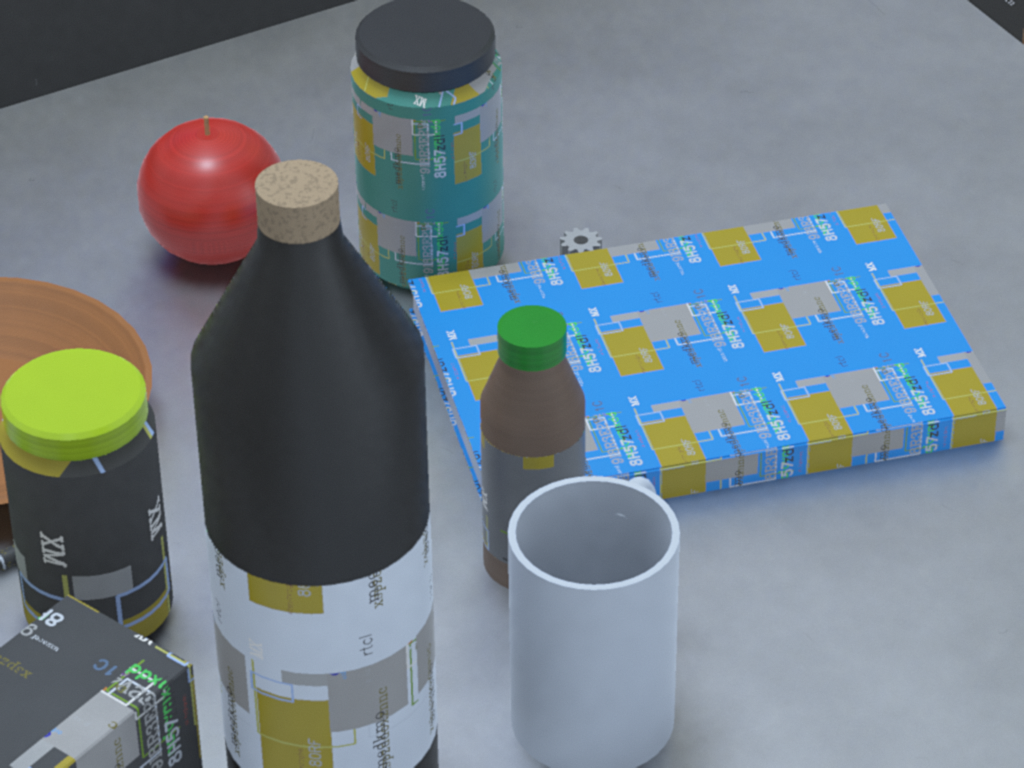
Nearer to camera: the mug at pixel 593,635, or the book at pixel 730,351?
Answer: the mug
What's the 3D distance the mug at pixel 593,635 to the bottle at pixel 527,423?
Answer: 12 cm
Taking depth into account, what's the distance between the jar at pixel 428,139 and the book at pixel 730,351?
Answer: 18 cm
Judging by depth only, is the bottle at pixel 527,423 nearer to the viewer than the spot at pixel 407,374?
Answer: no
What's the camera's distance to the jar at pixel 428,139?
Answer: 157 cm
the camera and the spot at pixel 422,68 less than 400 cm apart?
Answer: yes
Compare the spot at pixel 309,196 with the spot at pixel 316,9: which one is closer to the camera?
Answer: the spot at pixel 309,196
